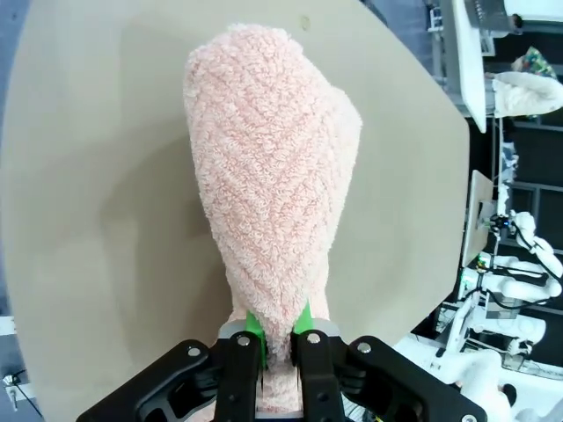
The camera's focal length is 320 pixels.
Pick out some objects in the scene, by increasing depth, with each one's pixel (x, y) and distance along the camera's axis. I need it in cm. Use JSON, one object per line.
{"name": "white table", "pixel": [112, 259], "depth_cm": 19.4}
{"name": "white table", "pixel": [464, 69], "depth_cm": 94.5}

